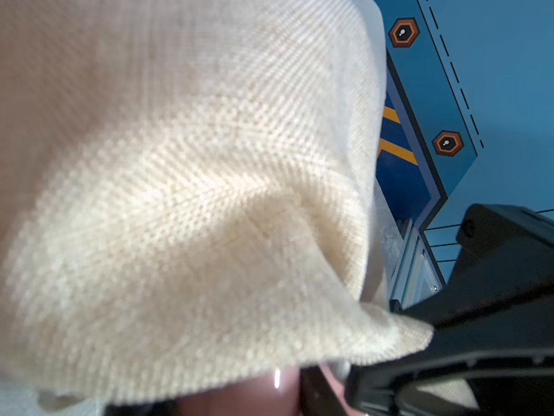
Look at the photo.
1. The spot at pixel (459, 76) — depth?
0.536 m.
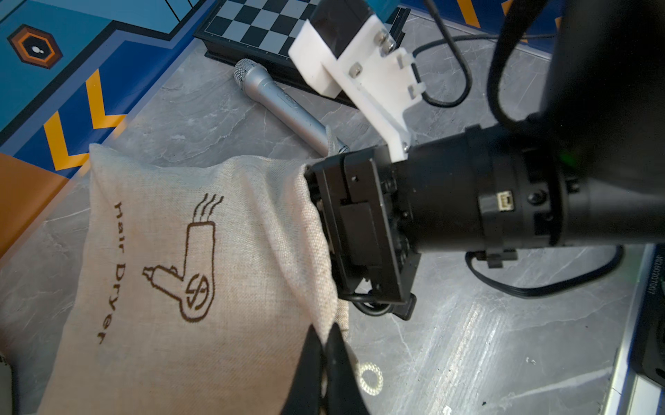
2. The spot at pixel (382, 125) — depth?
0.124 m.
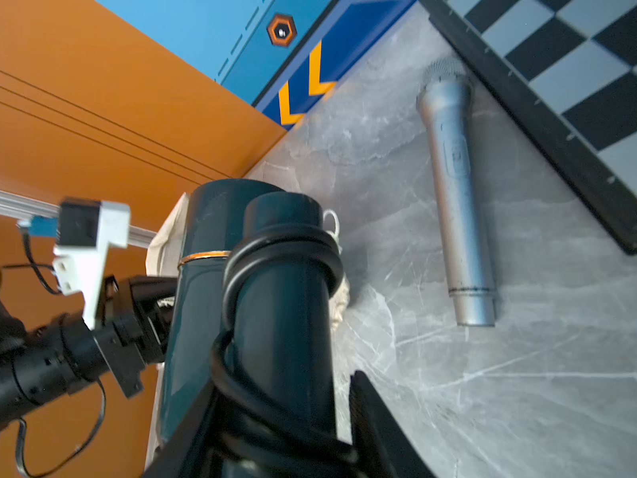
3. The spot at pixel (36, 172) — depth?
0.567 m.
